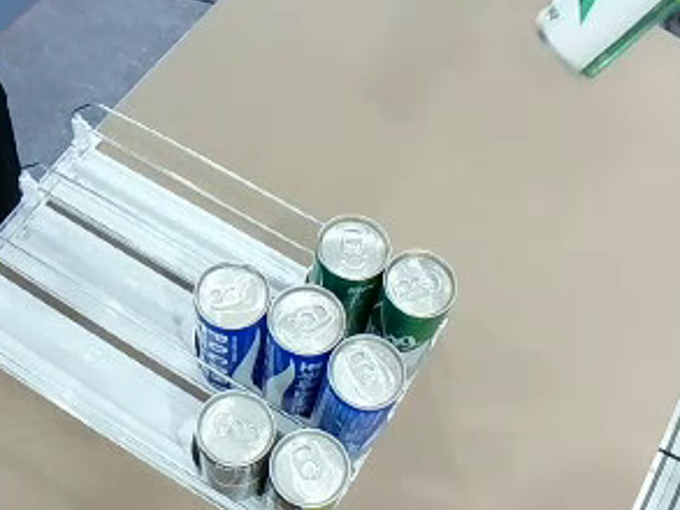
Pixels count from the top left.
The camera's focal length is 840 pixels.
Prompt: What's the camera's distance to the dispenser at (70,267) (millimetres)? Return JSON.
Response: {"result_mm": 692}

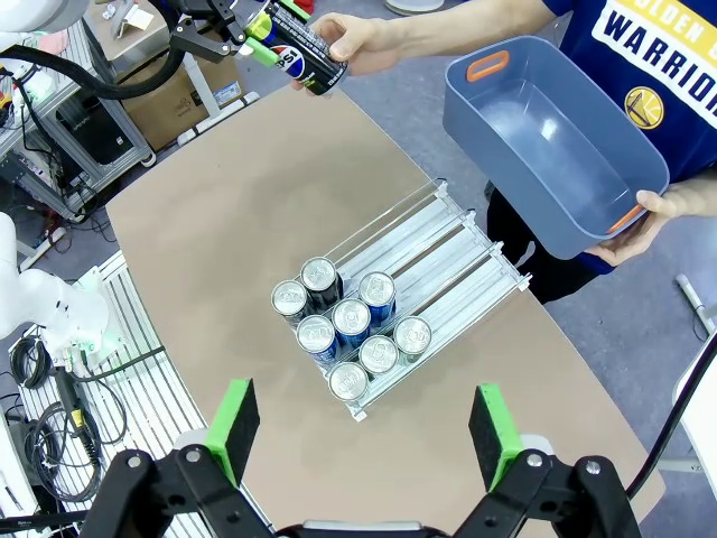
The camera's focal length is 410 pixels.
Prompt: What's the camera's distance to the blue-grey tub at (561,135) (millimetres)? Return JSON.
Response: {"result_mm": 511}

